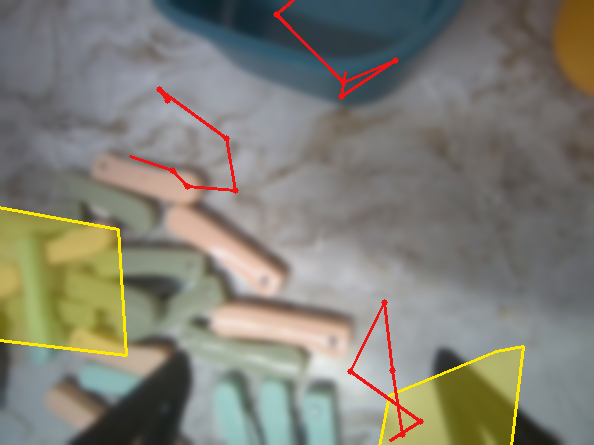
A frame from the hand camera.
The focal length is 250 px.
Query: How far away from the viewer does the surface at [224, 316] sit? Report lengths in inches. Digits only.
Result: 7.1
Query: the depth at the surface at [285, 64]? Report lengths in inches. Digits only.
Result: 4.4
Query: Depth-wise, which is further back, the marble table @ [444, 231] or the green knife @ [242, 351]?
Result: green knife
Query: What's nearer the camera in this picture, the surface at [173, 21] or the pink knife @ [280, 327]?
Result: surface at [173, 21]
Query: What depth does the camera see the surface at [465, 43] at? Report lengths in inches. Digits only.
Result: 5.8
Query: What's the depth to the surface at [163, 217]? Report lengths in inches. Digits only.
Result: 8.1
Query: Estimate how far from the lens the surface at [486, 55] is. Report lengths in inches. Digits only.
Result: 5.6
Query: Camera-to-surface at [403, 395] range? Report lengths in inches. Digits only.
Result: 6.3
